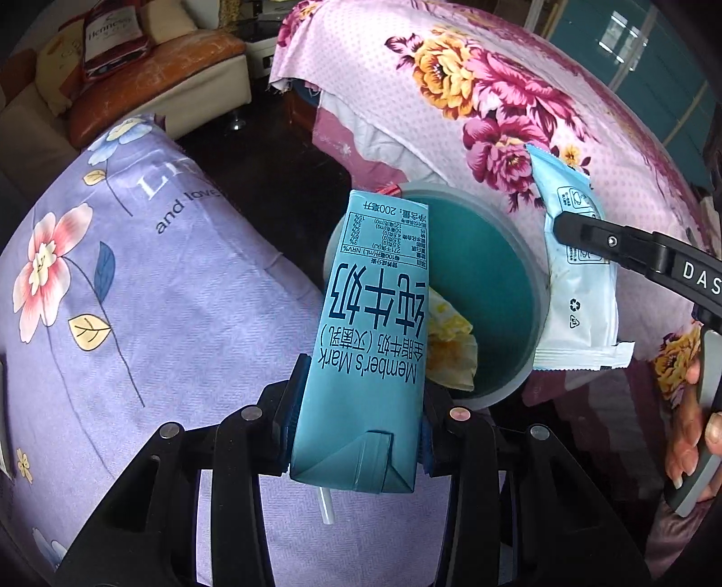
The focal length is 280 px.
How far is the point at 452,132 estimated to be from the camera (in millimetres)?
326

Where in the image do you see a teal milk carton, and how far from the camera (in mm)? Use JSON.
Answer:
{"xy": [361, 343], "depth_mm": 89}

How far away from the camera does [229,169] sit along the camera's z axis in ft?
2.830

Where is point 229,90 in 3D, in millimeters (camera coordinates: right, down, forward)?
(-431, -700, 697)

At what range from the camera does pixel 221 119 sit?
889mm

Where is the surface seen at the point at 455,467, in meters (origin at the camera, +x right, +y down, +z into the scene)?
(0.029, 0.050, 0.064)

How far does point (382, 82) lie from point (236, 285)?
0.389 m

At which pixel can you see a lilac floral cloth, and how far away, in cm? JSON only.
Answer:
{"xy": [149, 289], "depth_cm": 15.7}

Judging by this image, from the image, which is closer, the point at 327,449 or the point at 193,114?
the point at 327,449

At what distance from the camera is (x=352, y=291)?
0.318 feet

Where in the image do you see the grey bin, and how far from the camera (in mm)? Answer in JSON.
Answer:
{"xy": [539, 289], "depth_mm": 251}

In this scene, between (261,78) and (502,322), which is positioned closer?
(502,322)

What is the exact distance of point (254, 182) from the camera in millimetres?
854

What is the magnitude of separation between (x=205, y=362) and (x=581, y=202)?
234 mm

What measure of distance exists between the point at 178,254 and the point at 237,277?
5.3cm

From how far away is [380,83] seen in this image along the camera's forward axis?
34.5 centimetres

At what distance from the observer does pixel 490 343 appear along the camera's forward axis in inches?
12.53

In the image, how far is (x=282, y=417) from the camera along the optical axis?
0.252 ft

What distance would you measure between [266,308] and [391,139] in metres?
0.400

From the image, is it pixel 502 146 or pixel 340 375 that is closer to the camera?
pixel 340 375
